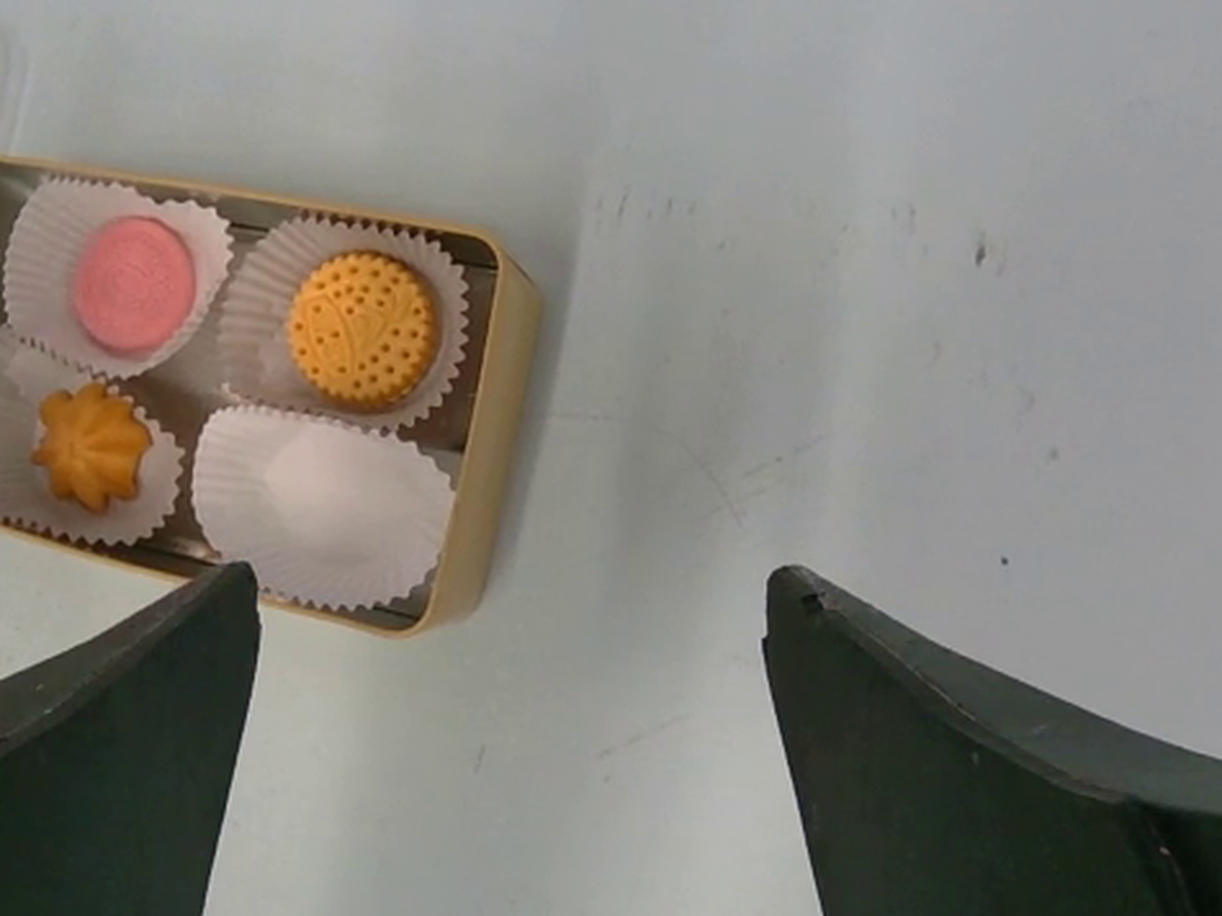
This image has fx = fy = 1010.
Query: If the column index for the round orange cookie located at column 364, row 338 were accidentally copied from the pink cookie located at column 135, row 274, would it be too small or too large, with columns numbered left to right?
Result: Too small
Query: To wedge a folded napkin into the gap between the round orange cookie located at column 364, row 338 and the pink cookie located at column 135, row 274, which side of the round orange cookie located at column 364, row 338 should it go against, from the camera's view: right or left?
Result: Left
